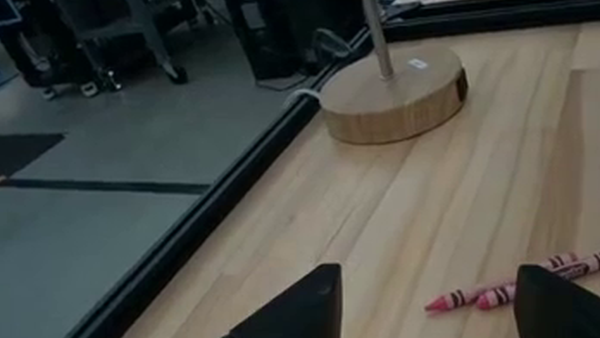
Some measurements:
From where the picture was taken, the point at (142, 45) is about 4103 millimetres away.
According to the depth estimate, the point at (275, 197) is 475 millimetres from the camera.
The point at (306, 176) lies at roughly 487 millimetres from the camera.
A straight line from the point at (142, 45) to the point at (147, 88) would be 435 millimetres long.
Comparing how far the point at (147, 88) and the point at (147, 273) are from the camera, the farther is the point at (147, 88).
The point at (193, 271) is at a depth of 422 millimetres.
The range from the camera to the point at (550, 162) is 389 millimetres.
